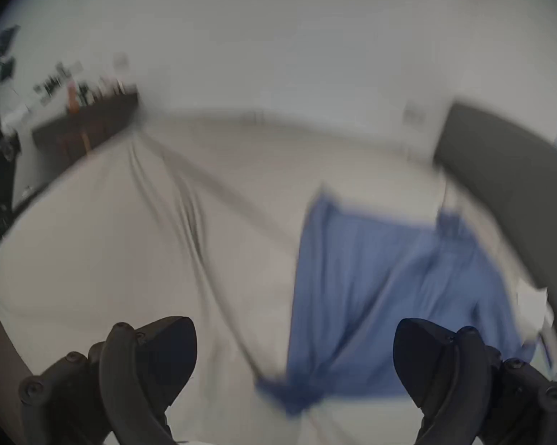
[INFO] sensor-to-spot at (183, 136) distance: 885 mm
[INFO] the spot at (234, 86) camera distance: 1120 mm
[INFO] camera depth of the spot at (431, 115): 996 mm
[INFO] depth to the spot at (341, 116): 1155 mm
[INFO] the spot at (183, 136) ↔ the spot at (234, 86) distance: 541 mm
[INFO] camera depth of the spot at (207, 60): 1008 mm
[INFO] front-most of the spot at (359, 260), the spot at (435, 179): the spot at (359, 260)
